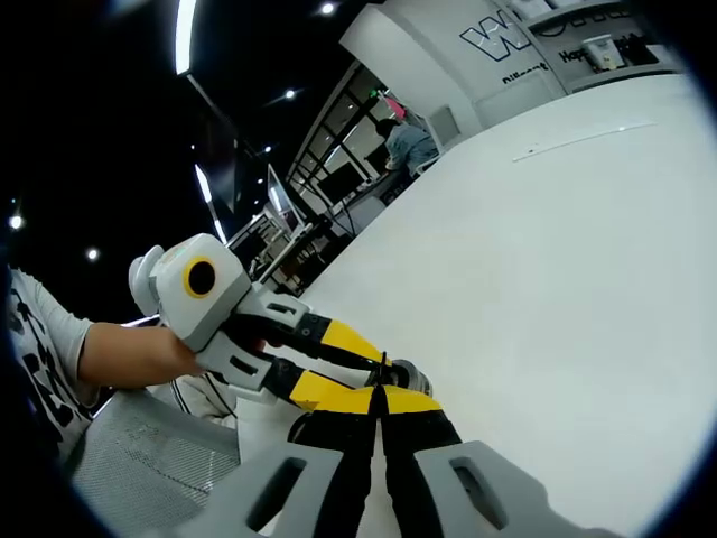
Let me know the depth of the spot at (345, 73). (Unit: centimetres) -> 265.9 centimetres
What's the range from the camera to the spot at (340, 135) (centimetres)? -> 363.3 centimetres
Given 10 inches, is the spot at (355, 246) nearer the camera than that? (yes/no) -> no
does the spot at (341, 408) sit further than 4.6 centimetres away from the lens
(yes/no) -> yes
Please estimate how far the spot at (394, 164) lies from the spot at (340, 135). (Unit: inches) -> 90.7 inches
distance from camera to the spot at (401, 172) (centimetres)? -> 206.4 centimetres
